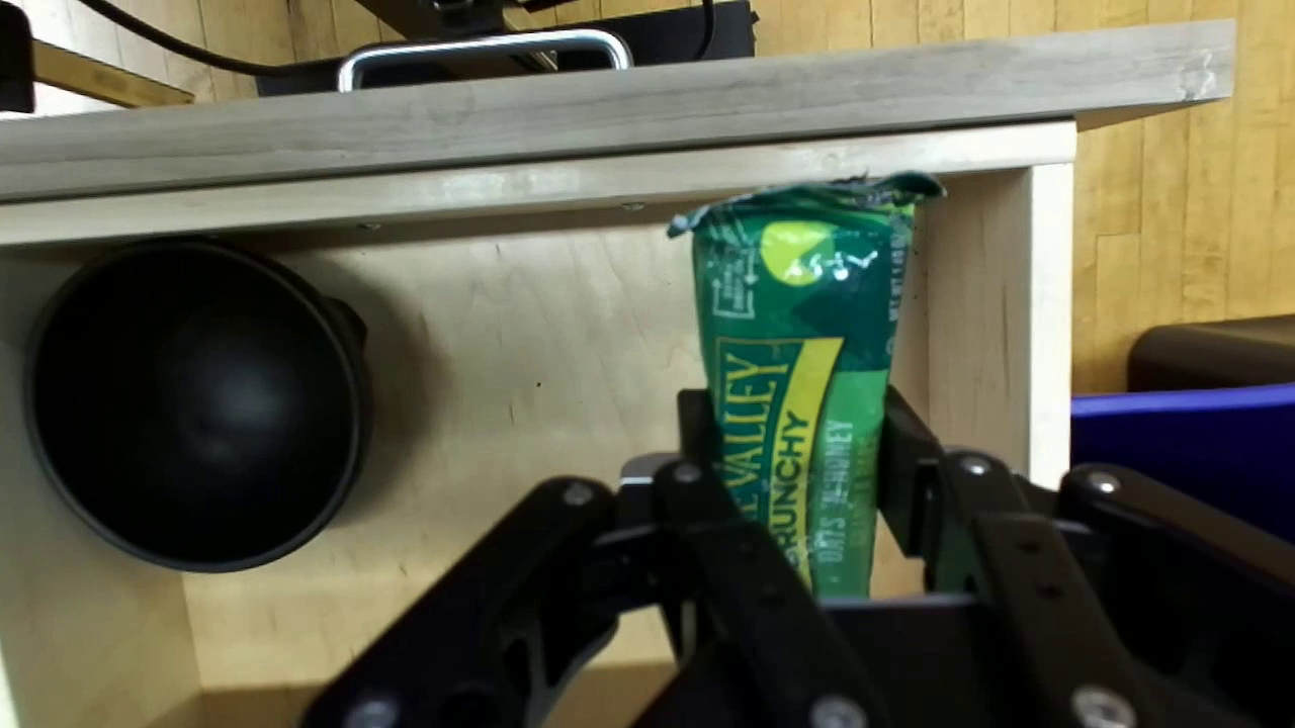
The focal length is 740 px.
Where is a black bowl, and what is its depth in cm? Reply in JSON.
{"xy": [193, 404], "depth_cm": 30.9}
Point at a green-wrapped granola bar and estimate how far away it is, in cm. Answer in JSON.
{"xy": [799, 394], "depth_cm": 14.2}
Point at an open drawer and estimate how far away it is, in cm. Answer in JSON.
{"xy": [526, 404], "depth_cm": 32.4}
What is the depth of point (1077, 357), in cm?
102.3
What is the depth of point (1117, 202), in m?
0.987
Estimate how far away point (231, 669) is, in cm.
34.6
